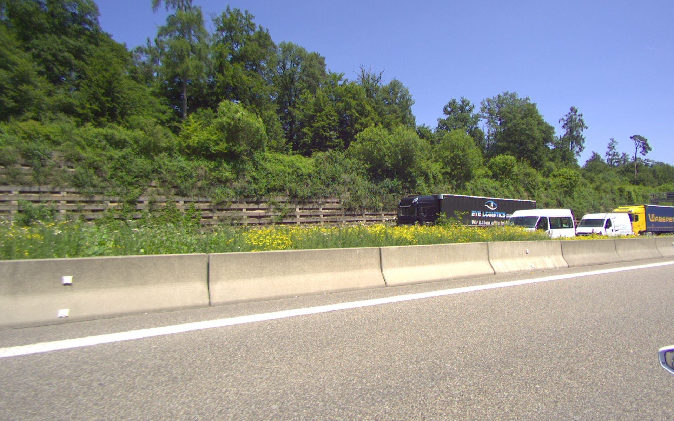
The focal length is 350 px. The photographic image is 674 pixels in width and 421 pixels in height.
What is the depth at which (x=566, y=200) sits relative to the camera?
5553 cm

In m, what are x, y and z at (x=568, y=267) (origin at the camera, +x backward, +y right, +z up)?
(-10.27, 6.81, -1.55)

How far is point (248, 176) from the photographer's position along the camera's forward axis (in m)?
29.3

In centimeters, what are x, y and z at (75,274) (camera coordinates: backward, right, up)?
(-478, -365, -82)

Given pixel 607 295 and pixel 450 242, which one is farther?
pixel 450 242

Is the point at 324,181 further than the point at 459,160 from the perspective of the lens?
No

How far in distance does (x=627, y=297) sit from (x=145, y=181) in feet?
92.0

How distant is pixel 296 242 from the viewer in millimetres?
7136

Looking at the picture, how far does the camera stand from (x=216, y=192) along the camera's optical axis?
1096 inches

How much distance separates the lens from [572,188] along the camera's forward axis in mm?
57679

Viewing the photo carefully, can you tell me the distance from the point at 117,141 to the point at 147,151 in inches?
79.2

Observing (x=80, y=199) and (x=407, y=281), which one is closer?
(x=407, y=281)

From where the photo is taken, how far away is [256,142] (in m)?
30.4

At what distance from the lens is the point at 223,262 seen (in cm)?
580

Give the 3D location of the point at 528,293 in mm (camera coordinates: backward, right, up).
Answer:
(-6696, 3669, -1496)

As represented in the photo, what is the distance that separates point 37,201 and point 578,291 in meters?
28.4

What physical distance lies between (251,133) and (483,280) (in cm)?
2552

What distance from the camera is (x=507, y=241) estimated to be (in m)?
9.67

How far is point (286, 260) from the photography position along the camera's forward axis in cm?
635

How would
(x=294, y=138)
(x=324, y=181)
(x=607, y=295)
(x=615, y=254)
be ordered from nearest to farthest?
(x=607, y=295) < (x=615, y=254) < (x=324, y=181) < (x=294, y=138)

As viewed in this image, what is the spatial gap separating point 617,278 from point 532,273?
1874mm

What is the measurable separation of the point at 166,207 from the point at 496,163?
1623 inches

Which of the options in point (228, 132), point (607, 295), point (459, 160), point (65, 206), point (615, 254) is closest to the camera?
point (607, 295)
